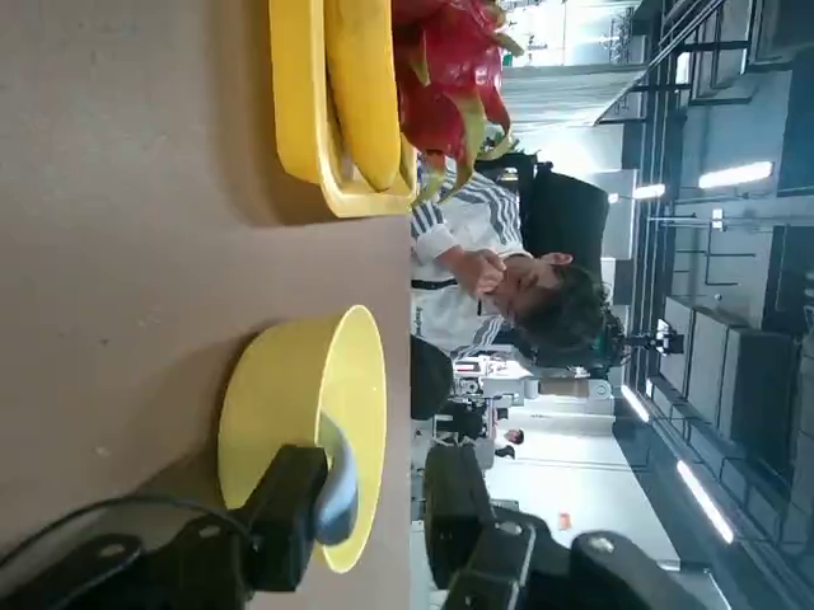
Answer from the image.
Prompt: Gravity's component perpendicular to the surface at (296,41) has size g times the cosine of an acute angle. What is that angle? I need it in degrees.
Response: approximately 60 deg

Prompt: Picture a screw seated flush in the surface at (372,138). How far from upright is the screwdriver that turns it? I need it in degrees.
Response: approximately 72 deg

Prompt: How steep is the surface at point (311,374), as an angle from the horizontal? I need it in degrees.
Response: approximately 76 deg

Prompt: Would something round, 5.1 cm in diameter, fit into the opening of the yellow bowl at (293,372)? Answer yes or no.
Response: yes

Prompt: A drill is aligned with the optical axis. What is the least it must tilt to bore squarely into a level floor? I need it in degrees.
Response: approximately 79 deg

